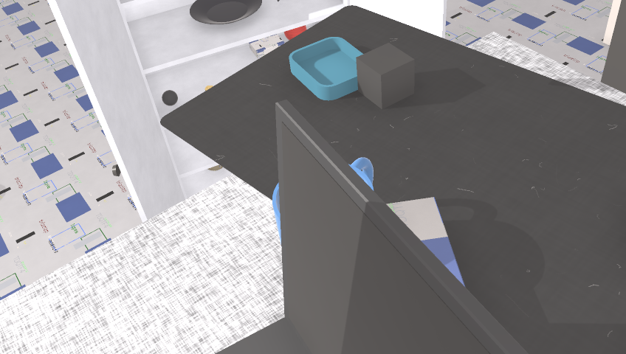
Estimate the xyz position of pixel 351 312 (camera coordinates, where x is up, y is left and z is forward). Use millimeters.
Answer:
(-81, -23, 375)

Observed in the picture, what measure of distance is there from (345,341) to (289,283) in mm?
84

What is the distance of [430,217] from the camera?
541mm

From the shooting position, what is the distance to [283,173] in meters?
0.407

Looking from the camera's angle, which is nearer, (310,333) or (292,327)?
(310,333)

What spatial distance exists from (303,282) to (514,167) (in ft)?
0.961

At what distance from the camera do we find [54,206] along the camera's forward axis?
6.594 ft

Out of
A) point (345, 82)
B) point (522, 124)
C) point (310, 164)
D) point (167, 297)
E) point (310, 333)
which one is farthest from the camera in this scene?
point (345, 82)

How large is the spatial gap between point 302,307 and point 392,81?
13.00 inches

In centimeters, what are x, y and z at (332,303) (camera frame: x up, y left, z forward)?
(-8.1, -1.3, 40.0)

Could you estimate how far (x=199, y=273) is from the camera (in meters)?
0.570

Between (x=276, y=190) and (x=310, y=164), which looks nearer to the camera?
(x=310, y=164)

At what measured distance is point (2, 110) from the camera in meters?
2.448

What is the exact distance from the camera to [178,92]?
5.770 feet

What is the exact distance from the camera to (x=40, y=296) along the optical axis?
22.41 inches

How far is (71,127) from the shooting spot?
7.604ft

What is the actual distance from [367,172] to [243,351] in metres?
0.194

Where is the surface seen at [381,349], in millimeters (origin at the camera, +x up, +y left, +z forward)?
(-97, -39, 352)

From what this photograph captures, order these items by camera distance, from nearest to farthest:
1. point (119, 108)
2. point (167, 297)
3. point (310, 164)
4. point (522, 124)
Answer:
point (310, 164)
point (167, 297)
point (522, 124)
point (119, 108)

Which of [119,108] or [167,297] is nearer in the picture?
[167,297]

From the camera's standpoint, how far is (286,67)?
0.802 metres

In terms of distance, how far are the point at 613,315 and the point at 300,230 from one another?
0.889ft

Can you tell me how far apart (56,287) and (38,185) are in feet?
5.476
